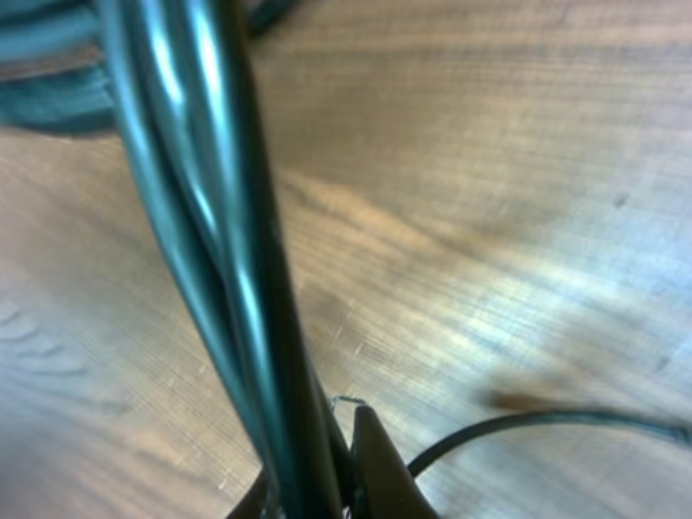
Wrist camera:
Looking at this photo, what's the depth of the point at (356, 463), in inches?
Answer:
Depth: 2.8 in.
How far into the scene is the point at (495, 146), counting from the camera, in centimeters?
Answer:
Somewhere near 20.2 cm.
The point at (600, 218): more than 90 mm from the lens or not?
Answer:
Yep
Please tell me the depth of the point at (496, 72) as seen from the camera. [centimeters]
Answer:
The point at (496, 72) sits about 20.8 cm away.
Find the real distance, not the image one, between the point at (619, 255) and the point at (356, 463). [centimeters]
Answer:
Approximately 14.7 cm.
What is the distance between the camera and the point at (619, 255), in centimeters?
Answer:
It's 17.3 cm away.
